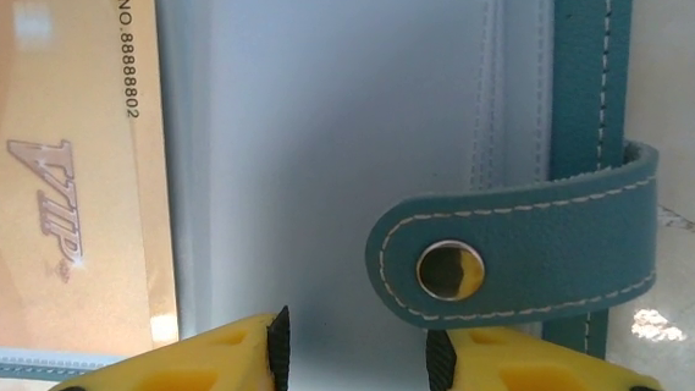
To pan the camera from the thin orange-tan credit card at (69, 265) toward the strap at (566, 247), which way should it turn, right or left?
right

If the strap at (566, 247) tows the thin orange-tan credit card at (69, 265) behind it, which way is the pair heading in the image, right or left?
right

